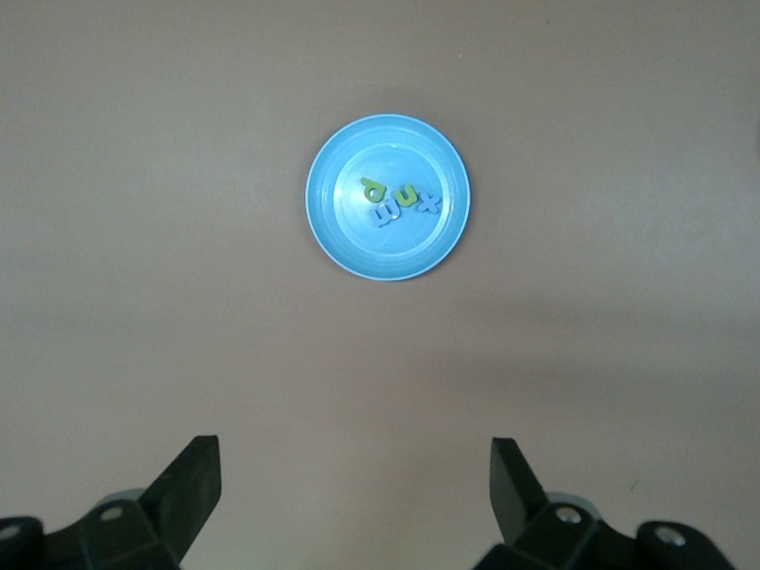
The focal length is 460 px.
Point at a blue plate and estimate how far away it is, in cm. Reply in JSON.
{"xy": [388, 184], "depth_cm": 57.5}
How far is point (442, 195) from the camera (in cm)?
57.0
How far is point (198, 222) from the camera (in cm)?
59.8
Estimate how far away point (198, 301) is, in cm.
61.0
